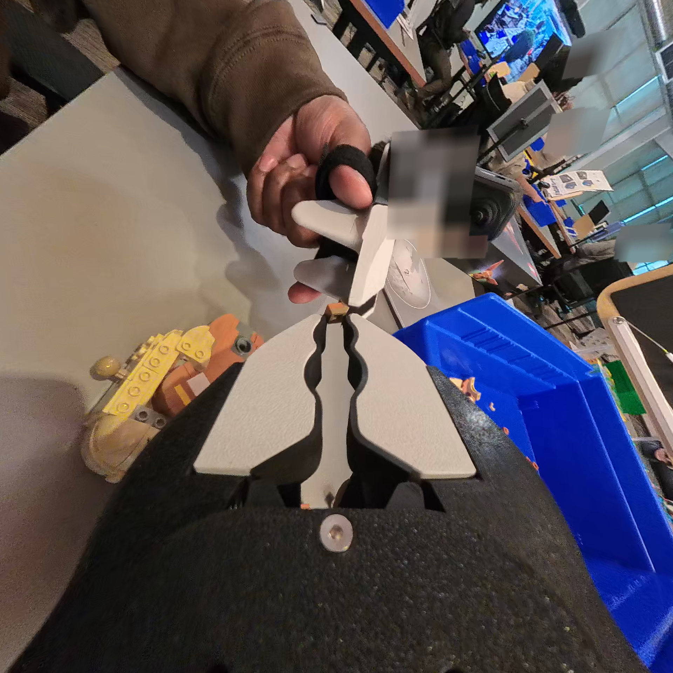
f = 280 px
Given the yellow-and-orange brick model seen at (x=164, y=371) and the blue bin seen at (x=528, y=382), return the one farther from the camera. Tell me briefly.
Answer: The blue bin is farther.
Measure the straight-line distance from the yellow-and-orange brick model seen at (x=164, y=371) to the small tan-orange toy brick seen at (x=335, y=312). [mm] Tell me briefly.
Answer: Straight line: 91 mm.
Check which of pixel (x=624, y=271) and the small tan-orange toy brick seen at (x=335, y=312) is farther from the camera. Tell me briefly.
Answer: The farther one is pixel (x=624, y=271).
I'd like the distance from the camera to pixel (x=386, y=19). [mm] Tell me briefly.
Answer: That's 1353 mm.
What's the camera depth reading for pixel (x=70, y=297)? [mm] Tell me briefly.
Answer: Maybe 161 mm.
